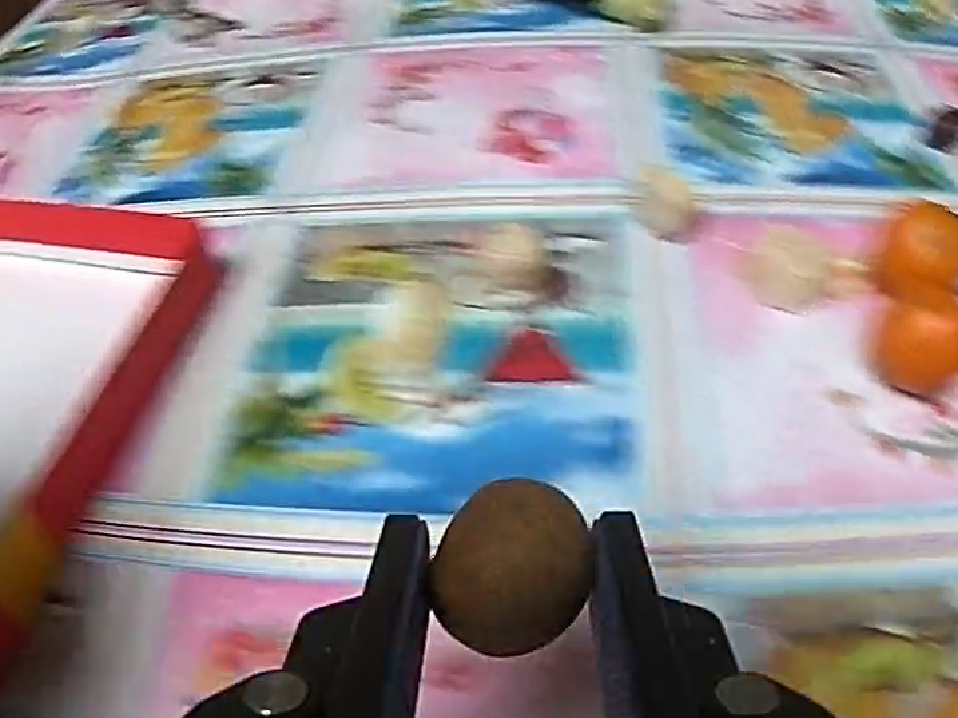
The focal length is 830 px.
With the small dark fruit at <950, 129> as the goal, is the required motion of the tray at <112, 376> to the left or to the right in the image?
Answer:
Right
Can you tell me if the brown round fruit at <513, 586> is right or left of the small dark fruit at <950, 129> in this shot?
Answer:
Left
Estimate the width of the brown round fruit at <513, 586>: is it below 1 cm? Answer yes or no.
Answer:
No
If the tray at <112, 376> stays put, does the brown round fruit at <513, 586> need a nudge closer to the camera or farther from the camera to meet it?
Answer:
Farther
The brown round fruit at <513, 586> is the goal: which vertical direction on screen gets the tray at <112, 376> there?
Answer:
Down
